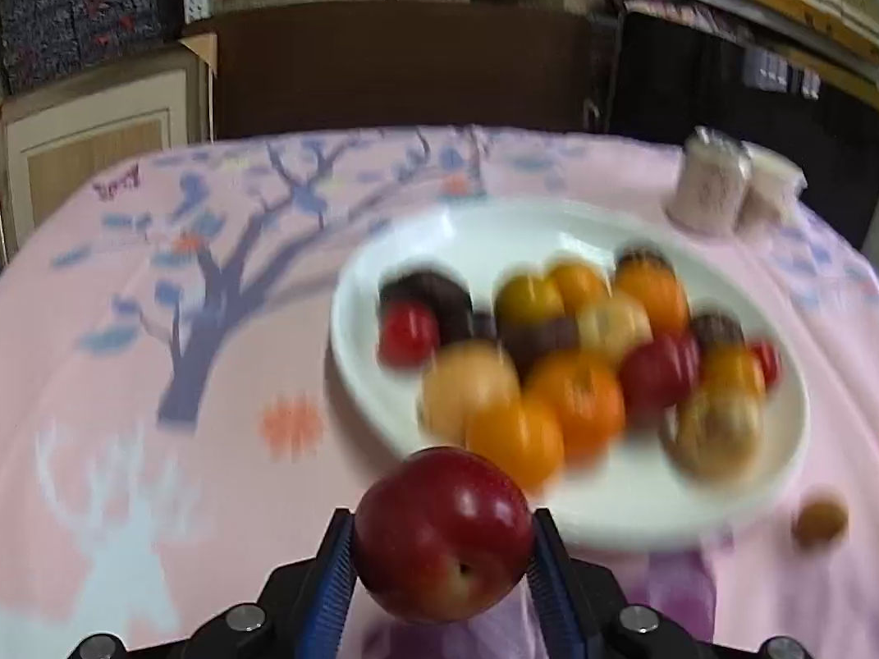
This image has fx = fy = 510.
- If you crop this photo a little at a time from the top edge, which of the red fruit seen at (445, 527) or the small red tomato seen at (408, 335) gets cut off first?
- the small red tomato
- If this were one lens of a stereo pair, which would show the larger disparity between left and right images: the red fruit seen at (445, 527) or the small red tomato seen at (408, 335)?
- the red fruit
